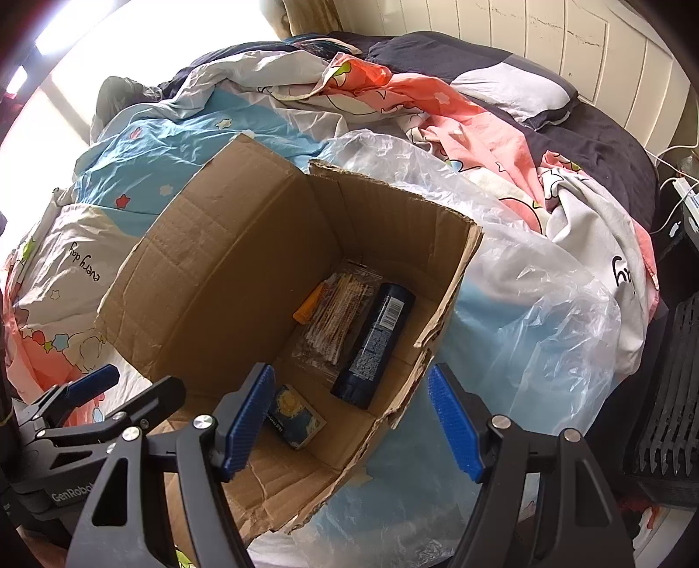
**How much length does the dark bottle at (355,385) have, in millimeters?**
135

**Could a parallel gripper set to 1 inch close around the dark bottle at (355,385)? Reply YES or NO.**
NO.

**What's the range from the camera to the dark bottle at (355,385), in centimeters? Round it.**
26

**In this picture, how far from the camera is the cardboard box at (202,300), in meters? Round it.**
0.20

